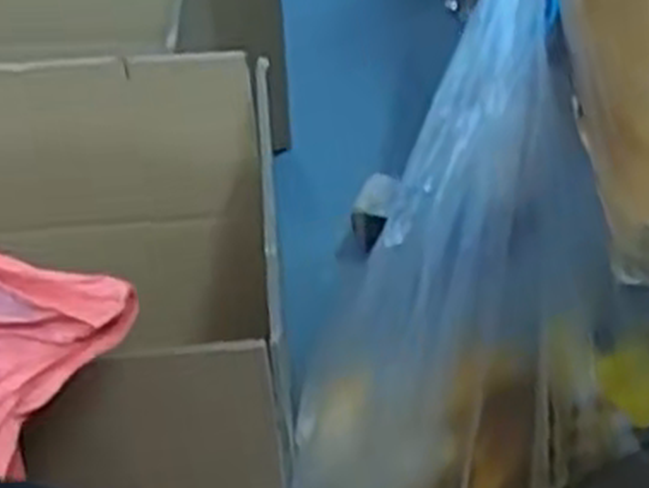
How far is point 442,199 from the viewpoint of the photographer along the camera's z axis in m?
0.663

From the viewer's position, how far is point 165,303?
1122 millimetres

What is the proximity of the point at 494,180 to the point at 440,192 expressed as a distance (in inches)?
1.54

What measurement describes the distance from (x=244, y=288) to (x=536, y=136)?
497 mm

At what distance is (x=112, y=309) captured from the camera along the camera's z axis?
0.517 metres

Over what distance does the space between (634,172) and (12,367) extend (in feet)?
1.064

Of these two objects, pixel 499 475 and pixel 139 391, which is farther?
pixel 499 475

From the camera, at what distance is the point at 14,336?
0.529 meters

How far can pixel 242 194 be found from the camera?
1.017 m

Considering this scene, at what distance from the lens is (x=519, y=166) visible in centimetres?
67.5

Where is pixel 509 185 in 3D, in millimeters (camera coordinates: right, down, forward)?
(118, -37, 684)

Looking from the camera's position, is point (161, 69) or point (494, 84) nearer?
point (494, 84)

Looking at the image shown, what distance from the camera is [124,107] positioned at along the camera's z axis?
996 millimetres

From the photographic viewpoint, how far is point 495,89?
2.098 ft

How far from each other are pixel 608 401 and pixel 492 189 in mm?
242

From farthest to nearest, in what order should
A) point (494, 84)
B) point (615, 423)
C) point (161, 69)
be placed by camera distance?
point (161, 69) > point (615, 423) > point (494, 84)

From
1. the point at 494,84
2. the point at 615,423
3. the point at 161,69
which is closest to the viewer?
the point at 494,84

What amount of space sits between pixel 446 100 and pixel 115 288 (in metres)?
0.253

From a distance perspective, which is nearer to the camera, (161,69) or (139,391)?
(139,391)

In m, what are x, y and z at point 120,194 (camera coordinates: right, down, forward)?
(-0.196, -0.047, 1.043)

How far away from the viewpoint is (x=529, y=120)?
0.655m

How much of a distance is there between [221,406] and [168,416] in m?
0.034

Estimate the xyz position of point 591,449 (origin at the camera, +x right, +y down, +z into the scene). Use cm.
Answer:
(21.0, 16.1, 82.3)
